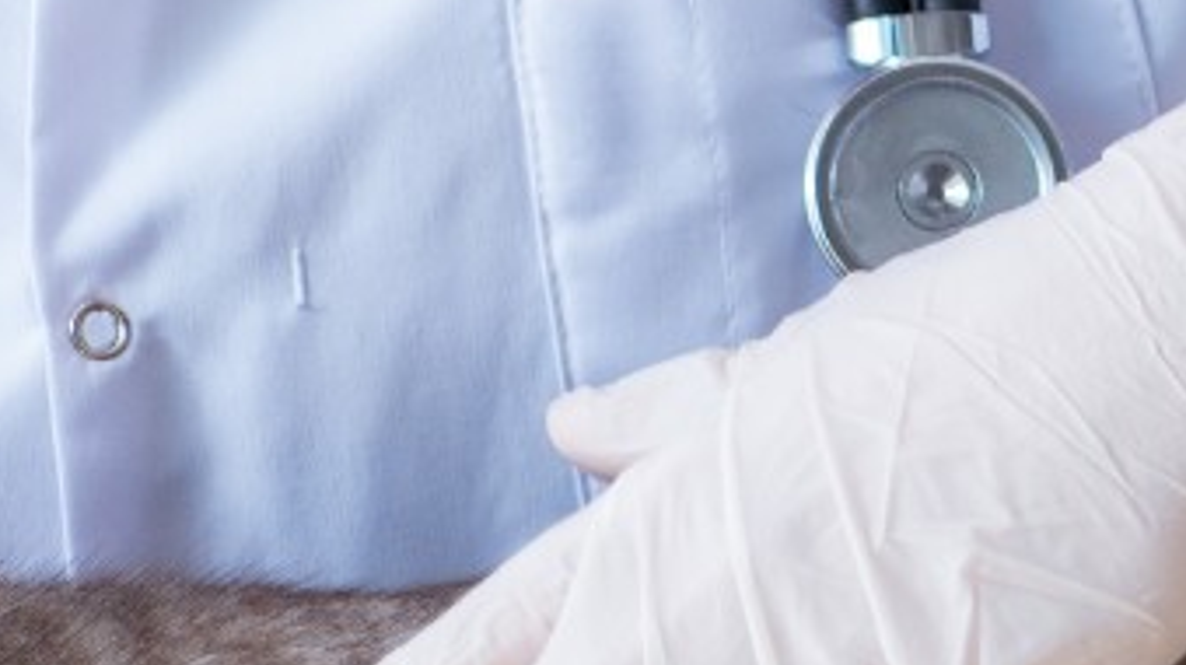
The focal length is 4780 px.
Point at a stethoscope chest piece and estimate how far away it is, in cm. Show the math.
Location: (925, 159)
Endpoints: (809, 204), (1040, 106)
Span in the image = √((1040 − 809)² + (204 − 106)²) = 251 px
Actual span ≈ 4.3 cm
Distance from the camera = focal length × actual span ÷ span in the image = 4780 × 4.3 ÷ 251 = 81.9 cm
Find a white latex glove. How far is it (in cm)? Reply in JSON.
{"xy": [851, 596], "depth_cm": 75.6}
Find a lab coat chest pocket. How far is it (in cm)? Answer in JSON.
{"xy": [753, 75], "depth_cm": 84.5}
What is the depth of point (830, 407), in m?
0.77
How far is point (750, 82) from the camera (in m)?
0.84
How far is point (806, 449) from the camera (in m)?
0.76
